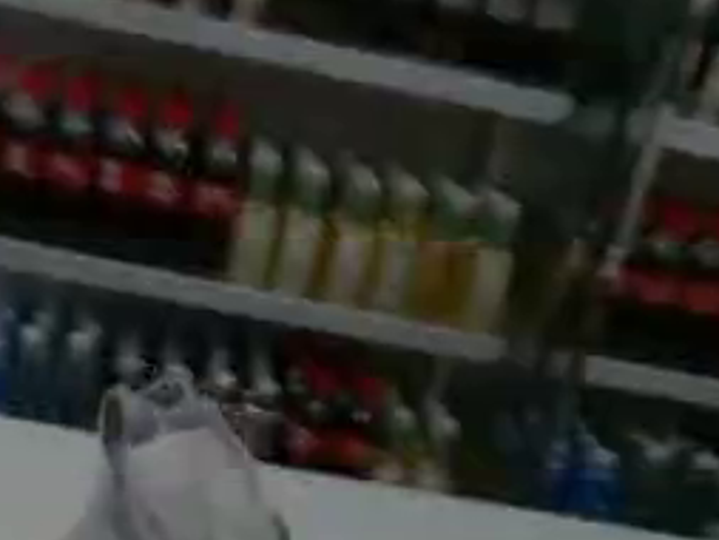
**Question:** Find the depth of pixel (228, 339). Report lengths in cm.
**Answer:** 157.5

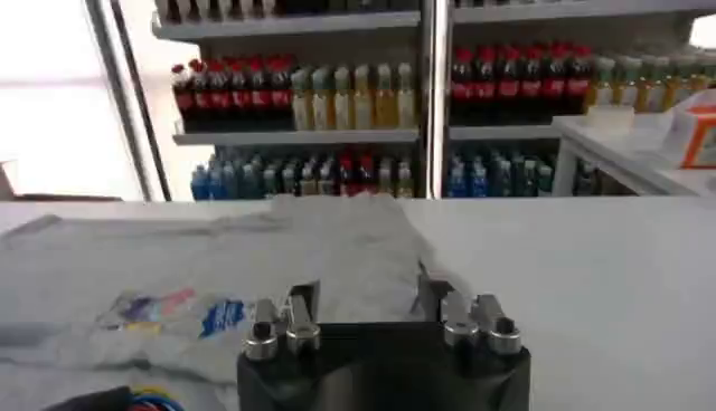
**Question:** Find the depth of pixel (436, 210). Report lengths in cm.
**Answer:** 51.1

